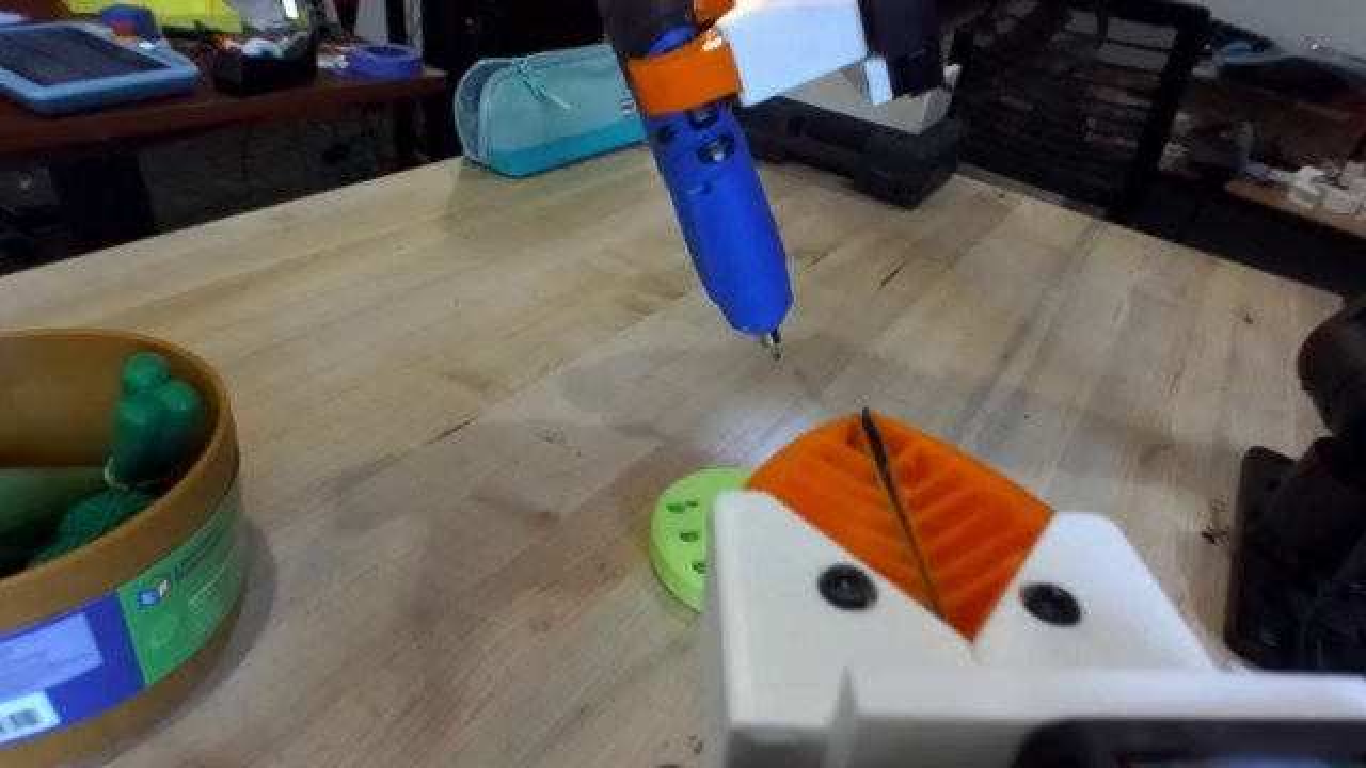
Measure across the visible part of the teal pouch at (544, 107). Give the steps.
Physical span: about 10.0 cm
Edge pixels: (534, 54), (556, 164)
Span in pixels = sqrt((556 - 534)^2 + (164 - 54)^2) = 112 px
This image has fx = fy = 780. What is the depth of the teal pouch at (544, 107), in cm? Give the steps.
Distance from the camera = focal length * physical span / span in pixels = 780 * 10.0 / 112 = 69.6 cm
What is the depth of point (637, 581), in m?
0.35
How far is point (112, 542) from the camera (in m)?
0.22
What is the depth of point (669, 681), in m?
0.32
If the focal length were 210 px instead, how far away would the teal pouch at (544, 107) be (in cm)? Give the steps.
Distance from the camera = focal length * physical span / span in pixels = 210 * 10.0 / 112 = 18.8 cm
